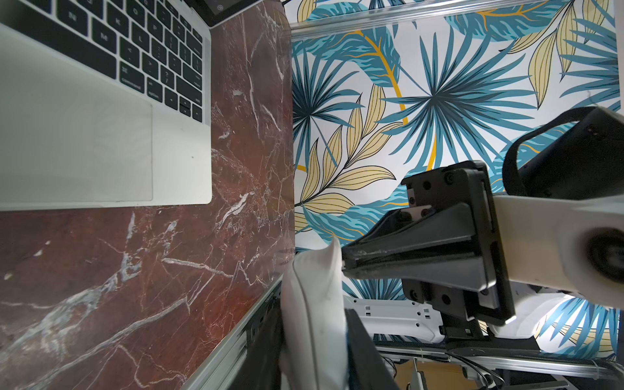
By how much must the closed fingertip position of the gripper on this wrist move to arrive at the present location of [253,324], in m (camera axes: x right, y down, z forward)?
(-0.106, 0.172, 0.304)

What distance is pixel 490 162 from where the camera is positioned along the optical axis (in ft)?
2.210

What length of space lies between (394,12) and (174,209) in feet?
2.773

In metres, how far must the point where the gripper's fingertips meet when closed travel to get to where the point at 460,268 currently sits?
0.096

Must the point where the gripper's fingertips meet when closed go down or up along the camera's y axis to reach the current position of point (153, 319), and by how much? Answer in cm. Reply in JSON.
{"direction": "down", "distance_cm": 6.3}

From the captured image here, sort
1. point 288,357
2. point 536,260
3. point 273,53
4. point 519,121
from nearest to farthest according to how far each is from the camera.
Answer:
point 288,357
point 536,260
point 273,53
point 519,121

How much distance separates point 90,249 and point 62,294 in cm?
2.9

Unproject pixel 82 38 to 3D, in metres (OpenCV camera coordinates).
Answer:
(-0.159, -0.101, 0.151)

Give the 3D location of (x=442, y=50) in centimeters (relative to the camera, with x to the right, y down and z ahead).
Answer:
(42.0, -43.2, 70.1)

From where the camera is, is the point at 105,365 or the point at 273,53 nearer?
the point at 105,365

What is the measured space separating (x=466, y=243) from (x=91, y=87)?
0.901 ft

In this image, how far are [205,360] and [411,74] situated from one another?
85.5cm

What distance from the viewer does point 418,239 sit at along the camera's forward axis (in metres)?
0.131

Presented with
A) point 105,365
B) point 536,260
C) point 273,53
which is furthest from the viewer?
point 273,53

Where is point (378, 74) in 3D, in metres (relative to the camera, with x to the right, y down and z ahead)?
(0.225, -0.376, 0.736)

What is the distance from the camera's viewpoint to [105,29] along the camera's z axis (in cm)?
16.5

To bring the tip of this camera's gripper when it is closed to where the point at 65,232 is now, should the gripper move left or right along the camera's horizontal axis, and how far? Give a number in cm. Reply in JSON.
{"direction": "left", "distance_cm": 16.6}

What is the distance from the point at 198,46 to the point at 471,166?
1.021 feet

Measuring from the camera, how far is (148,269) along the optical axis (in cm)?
20.7

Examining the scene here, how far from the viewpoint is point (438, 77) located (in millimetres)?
703

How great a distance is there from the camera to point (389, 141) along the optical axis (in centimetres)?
72.9

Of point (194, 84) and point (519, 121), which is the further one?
point (519, 121)

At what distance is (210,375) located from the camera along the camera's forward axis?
11.46 inches

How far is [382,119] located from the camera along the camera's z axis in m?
0.733

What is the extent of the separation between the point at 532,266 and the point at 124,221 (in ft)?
0.967

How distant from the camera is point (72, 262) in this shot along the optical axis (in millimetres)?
151

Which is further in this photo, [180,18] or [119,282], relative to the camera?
[180,18]
